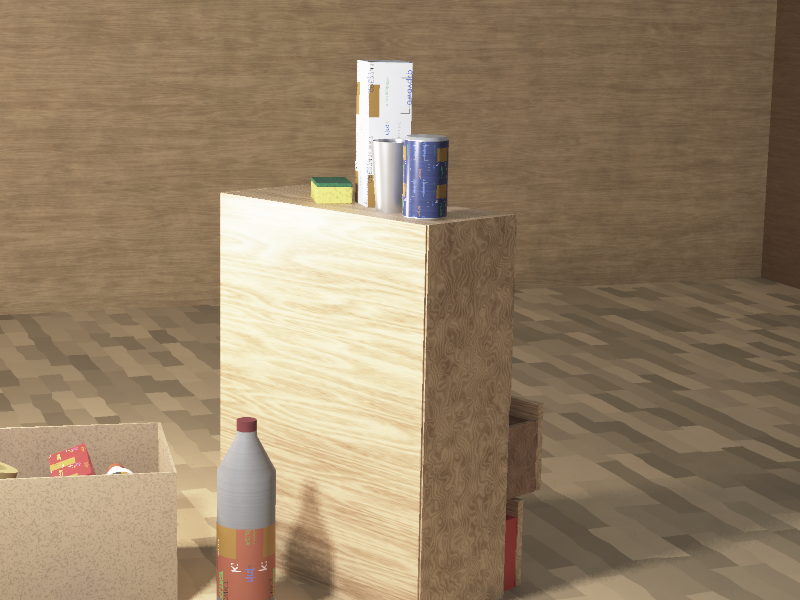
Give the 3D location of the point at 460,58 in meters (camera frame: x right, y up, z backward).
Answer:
(0.184, 0.733, -5.226)

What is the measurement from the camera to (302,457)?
273.2 centimetres

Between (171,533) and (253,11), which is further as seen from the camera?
(253,11)

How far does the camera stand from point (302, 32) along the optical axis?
198.19 inches

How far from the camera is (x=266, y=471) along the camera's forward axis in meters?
2.542

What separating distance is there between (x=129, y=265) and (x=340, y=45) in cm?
89.6

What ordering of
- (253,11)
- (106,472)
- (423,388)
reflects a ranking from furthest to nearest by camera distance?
(253,11), (106,472), (423,388)

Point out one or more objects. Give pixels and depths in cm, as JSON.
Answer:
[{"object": "cup", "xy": [388, 174], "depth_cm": 258.2}, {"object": "sponge", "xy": [331, 190], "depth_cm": 268.2}]

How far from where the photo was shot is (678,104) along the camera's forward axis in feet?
18.119

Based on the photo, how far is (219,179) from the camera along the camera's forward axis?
502.4 centimetres

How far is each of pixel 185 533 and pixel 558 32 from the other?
2772mm

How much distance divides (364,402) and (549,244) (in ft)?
9.518

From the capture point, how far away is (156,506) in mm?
2598

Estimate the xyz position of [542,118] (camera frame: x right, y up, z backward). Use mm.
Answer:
(444, 565, -5360)

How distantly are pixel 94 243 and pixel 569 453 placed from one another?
1.896 meters

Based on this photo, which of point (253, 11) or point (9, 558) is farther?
point (253, 11)

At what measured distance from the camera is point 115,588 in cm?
260.7

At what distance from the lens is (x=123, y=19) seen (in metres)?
4.841
